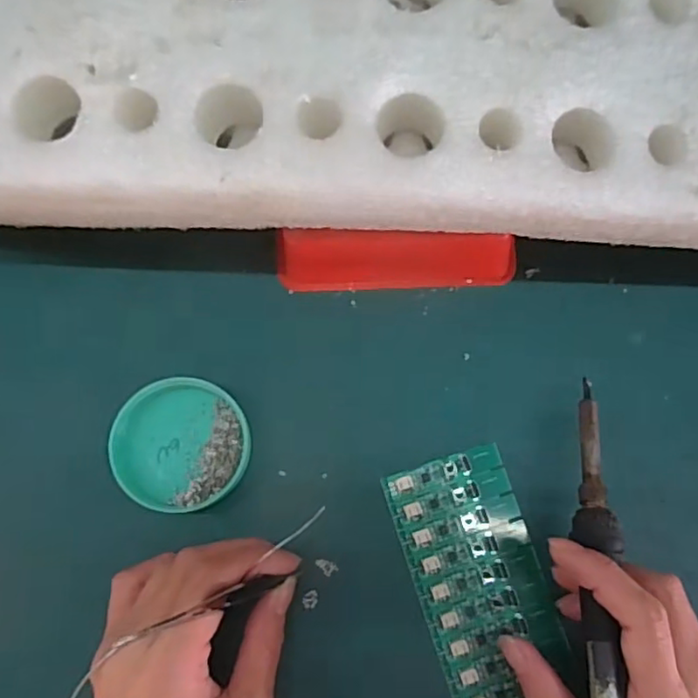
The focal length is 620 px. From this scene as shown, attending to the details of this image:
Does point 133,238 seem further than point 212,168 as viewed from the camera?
Yes

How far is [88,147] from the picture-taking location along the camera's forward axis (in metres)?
0.257

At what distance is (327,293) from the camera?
34.5cm

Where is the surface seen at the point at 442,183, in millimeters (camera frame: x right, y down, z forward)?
(37, -63, 245)

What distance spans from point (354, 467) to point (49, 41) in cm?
21.8

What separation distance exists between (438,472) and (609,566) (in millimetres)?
99

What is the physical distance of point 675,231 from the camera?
0.841ft

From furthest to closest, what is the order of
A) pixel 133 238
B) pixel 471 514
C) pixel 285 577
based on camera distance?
1. pixel 133 238
2. pixel 471 514
3. pixel 285 577

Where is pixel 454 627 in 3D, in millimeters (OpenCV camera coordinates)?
(52, 137, 287)

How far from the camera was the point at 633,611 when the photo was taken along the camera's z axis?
219mm

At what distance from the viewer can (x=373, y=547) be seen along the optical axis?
0.997ft

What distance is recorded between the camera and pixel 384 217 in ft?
0.867

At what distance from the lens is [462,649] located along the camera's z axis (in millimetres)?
281

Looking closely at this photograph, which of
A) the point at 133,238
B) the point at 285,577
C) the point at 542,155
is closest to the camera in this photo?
the point at 542,155

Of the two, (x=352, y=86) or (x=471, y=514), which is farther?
(x=471, y=514)

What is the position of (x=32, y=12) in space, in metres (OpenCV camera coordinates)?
(-0.119, -0.127, 0.265)

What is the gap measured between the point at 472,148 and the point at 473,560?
191 mm

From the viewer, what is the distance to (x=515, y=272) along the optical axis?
13.39 inches

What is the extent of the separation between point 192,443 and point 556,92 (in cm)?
23.3

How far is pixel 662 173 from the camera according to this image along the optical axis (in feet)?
0.811

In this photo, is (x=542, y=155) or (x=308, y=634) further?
(x=308, y=634)

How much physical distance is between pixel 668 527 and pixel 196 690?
0.785ft

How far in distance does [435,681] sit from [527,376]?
0.161 metres
